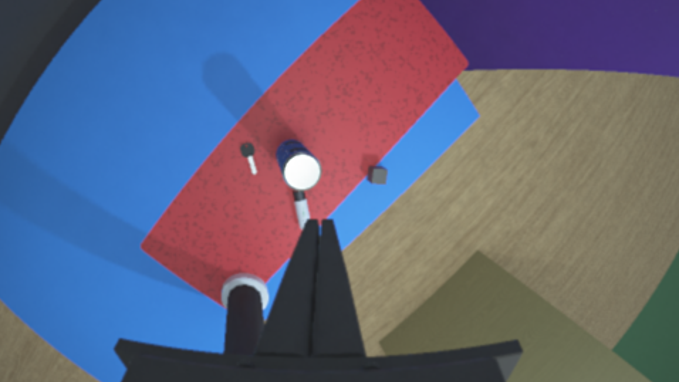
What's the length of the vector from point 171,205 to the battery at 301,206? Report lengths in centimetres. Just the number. 23.0
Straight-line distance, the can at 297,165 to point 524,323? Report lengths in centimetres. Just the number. 131.1
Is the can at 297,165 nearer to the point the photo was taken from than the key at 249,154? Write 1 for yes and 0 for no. 1
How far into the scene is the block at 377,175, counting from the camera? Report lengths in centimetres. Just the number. 58.8
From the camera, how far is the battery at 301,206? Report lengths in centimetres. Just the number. 57.6
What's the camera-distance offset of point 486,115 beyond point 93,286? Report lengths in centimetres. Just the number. 99.2
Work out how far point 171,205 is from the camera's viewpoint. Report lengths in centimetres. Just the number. 53.8
